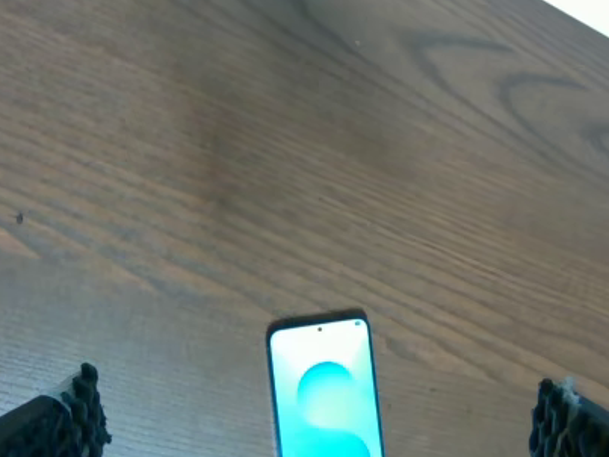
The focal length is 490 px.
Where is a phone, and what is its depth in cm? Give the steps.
Pixel: (321, 345)
Edges: (275, 420), (378, 410)
Apparent size = √((378 - 275)² + (420 - 410)²) = 103 px
Actual size ≈ 7.3 cm
Depth = focal length · actual size / apparent size = 490 · 7.3 / 103 = 34.7 cm
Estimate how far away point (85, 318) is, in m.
0.30
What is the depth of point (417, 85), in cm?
40.0
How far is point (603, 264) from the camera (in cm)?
44.7
